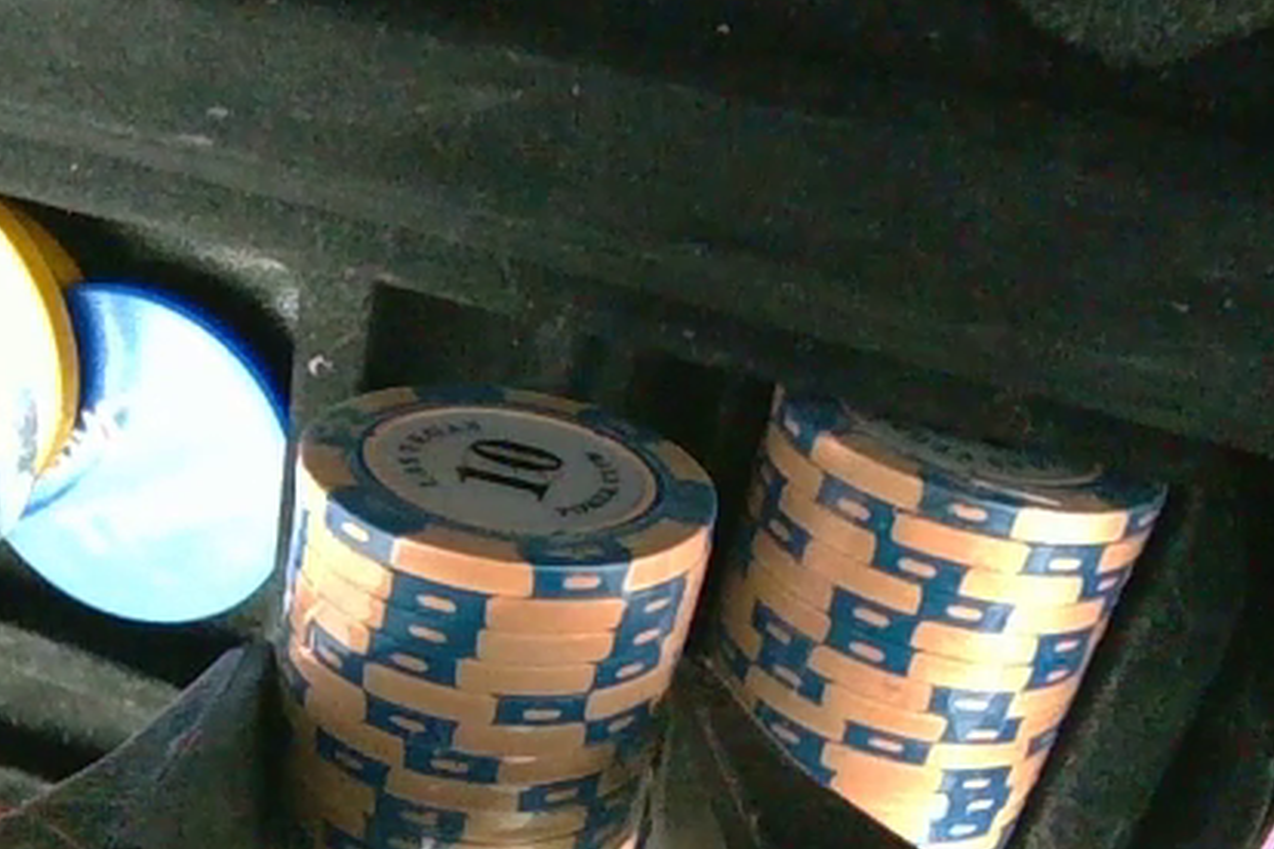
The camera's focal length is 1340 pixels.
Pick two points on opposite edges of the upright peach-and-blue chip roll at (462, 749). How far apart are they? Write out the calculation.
Actual size: about 3.5 cm
Endpoints: (292, 729), (649, 771)
Apparent size = sqrt((649 - 292)^2 + (771 - 729)^2) = 359 px
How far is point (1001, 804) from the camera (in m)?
0.141
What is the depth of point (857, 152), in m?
0.097
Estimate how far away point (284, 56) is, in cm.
10.3
